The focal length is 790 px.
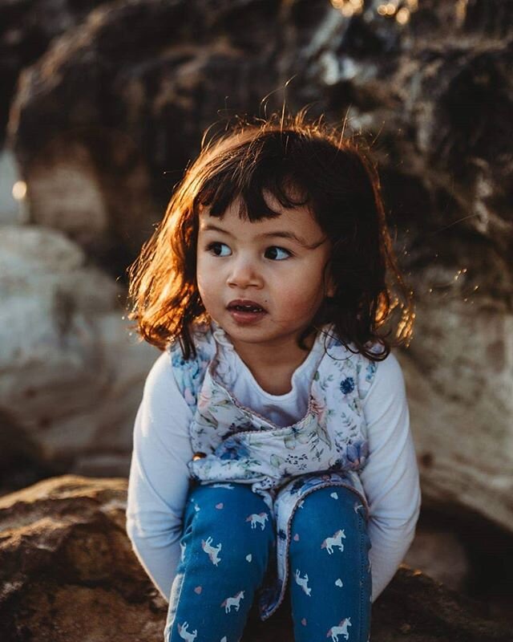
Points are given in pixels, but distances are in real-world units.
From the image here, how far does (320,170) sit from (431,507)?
181cm

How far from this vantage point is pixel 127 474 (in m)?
3.82

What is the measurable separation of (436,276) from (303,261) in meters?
1.19

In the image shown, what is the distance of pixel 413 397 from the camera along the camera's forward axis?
3062 millimetres

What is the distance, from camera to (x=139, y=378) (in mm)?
3785

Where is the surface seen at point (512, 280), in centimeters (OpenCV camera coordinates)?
(83, -13, 254)

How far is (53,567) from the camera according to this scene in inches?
81.9

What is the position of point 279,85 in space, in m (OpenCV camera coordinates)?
(0.10, -0.99, 3.30)

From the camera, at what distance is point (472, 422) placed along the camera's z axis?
2881 millimetres

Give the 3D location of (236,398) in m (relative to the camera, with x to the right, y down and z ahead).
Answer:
(-0.05, 0.19, 1.92)

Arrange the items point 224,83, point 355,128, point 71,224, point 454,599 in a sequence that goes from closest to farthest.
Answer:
point 454,599 < point 355,128 < point 224,83 < point 71,224

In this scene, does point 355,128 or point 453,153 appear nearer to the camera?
point 453,153

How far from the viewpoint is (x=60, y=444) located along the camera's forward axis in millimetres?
3662

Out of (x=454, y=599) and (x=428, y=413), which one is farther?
(x=428, y=413)

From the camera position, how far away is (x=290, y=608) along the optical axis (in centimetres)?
193

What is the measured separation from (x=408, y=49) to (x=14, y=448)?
8.36 feet

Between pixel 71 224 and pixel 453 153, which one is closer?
pixel 453 153

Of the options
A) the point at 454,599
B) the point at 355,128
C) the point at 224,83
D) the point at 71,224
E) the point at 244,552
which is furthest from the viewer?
the point at 71,224

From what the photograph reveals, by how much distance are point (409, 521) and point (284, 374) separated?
475 millimetres

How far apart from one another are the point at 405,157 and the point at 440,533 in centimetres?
149

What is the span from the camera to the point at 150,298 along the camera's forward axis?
2.15 m

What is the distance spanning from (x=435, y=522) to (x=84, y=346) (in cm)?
175

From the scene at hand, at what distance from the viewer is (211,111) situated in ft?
11.6
